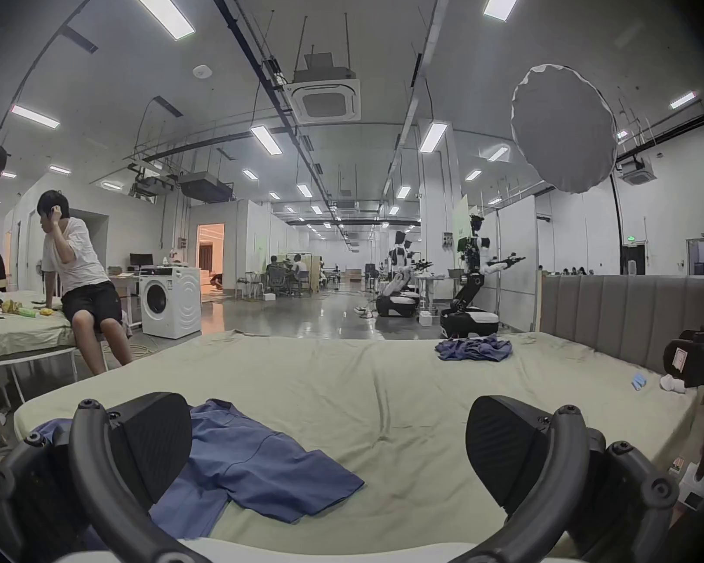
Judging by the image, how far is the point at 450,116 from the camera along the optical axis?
571.3 cm

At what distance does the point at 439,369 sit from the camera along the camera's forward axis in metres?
0.849

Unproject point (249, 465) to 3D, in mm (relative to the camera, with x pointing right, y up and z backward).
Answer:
(-157, -296, -299)

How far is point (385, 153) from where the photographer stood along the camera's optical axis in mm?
7736

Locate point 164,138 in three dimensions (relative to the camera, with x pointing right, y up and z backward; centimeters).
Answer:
(-582.3, 454.8, -537.6)

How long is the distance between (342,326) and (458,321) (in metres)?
1.757

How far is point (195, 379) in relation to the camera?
0.641 metres

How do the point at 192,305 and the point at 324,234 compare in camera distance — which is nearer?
the point at 192,305

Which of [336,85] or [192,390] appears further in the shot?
[336,85]

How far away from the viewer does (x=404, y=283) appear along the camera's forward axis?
458.5 cm

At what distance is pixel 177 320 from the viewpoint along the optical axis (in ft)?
7.674

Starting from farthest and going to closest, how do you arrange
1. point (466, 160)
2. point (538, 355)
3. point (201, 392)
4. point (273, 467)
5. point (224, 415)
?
point (466, 160) > point (538, 355) > point (201, 392) > point (224, 415) > point (273, 467)

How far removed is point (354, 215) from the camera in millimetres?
8801

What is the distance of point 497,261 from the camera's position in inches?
106.10

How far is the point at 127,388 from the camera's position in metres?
0.475

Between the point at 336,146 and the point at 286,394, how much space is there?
28.168 feet

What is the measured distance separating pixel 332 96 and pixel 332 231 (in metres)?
5.767

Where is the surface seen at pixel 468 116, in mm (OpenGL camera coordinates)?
(3421, 4666, -5546)

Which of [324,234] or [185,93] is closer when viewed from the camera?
[185,93]

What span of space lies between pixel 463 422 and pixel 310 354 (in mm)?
681

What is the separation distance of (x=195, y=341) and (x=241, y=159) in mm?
8618

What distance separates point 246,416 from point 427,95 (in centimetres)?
703.9

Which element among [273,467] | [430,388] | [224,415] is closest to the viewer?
[273,467]
